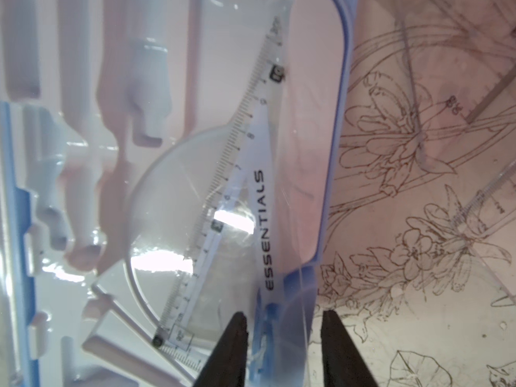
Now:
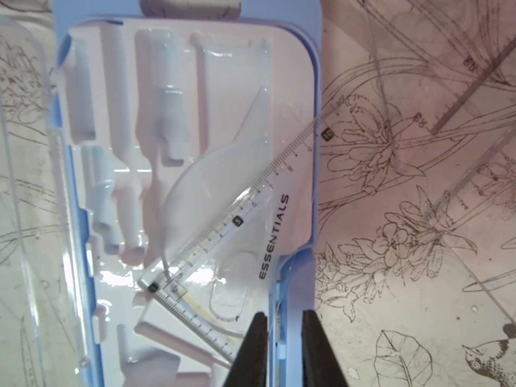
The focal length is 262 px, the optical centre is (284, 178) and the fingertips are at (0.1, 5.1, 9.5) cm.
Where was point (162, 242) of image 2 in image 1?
[127, 241]
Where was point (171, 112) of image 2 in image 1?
[150, 75]
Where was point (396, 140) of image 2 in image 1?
[424, 130]
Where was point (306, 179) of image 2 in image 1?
[316, 178]
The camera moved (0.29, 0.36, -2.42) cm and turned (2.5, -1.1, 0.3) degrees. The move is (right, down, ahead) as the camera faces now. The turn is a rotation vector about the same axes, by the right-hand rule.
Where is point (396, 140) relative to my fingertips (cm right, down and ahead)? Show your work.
Match in image 1: (424, 130)
Lens distortion: small
Without the rotation = (424, 130) rotated by (-2.5, 1.1, -0.3) degrees = (429, 141)
Parallax in x = 429 - 396 = 33 px
Pixels from centre = 429 - 284 = 145 px
Depth = (focal length * move right - pixels from centre * move ahead) / parallax = (262 * 0.29 - 145 * (-2.42)) / 33 = (75.98 - (-350.9)) / 33 = 426.88 / 33 = 12.9 cm
Right of the camera ≈ 5.5 cm
Down from the camera ≈ -1.7 cm
Offset = (right, down, depth) - fingertips = (5.5, -1.7, 12.9) - (0.1, 5.1, 9.5) = (5.4, -6.8, 3.4) cm
Between the fingers? no
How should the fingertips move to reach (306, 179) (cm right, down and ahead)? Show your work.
Match in image 1: (316, 178)
Lens distortion: small
Without the rotation = (316, 178) rotated by (-2.5, 1.1, -0.3) degrees = (321, 189)
Parallax in x = 321 - 306 = 15 px
Pixels from centre = 321 - 284 = 37 px
Depth = (focal length * move right - pixels from centre * move ahead) / parallax = (262 * 0.29 - 37 * (-2.42)) / 15 = (75.98 - (-89.54)) / 15 = 165.52 / 15 = 11.0 cm
Right of the camera = (x - centre x) * depth / focal length = (306 - 284) * 11.0 / 262 = 0.9 cm
Down from the camera = (y - centre y) * depth / focal length = (179 - 178) * 11.0 / 262 = 0.0 cm
Offset = (right, down, depth) - fingertips = (0.9, 0.0, 11.0) - (0.1, 5.1, 9.5) = (0.8, -5.1, 1.5) cm
Between the fingers? no
